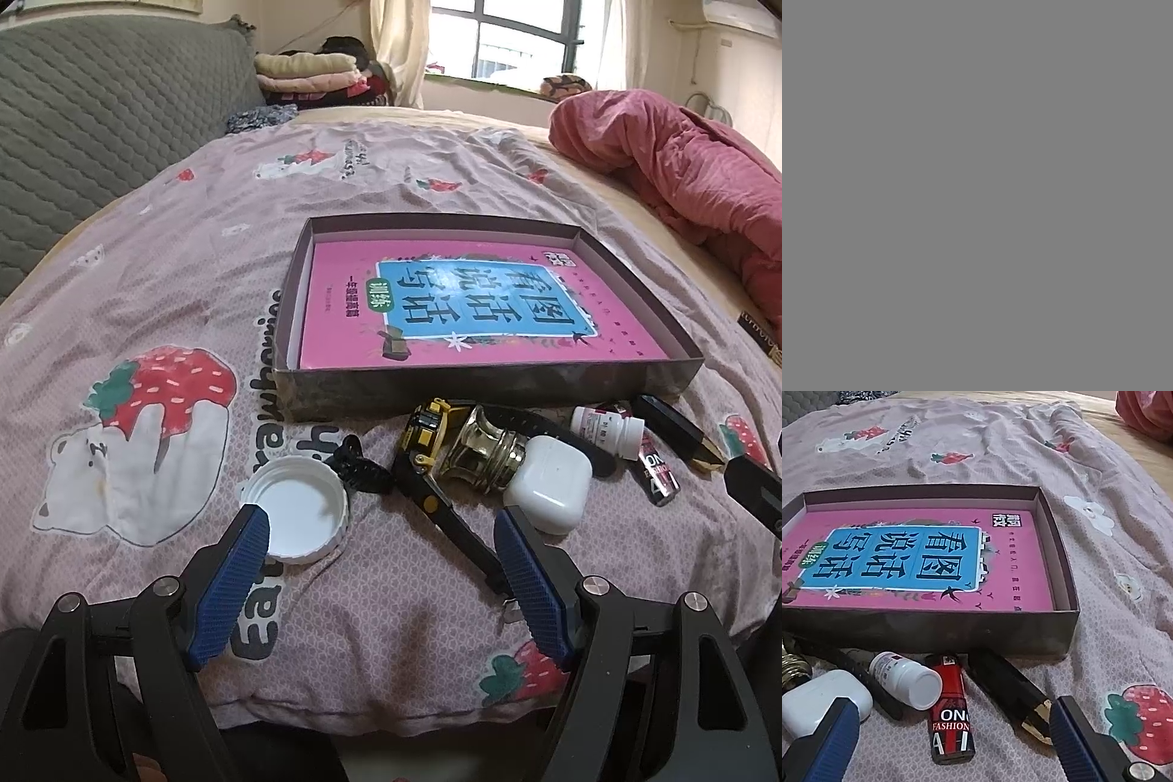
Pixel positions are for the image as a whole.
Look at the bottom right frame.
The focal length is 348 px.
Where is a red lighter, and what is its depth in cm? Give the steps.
Position in the image: (951, 715)
Edge pixels: (928, 712), (967, 708)
Span in the image = √((967 - 928)² + (712 - 708)²) = 39 px
Real span ≈ 2.3 cm
Distance from the camera = focal length · real span / span in the image = 348 · 2.3 / 39 = 20.5 cm
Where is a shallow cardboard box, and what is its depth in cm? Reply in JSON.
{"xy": [898, 630], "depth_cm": 23.2}
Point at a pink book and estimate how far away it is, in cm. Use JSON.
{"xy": [898, 561], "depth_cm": 31.6}
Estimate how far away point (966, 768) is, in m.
0.18
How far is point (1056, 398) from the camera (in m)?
1.21
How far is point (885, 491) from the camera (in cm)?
40.1
